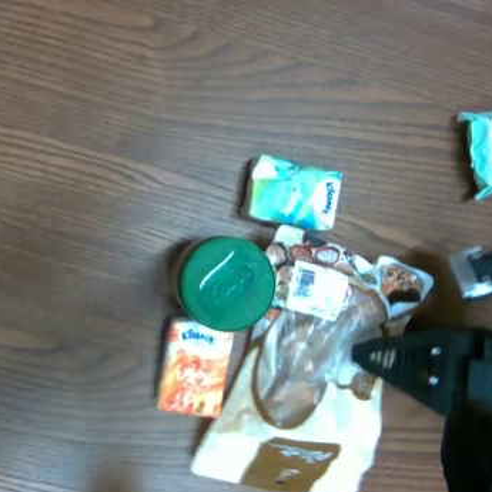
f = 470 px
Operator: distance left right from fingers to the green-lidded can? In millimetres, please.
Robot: 30 millimetres right
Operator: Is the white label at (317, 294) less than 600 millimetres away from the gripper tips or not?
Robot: yes
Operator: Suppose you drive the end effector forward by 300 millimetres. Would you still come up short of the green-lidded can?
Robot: no
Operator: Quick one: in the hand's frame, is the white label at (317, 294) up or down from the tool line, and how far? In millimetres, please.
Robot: 124 millimetres down
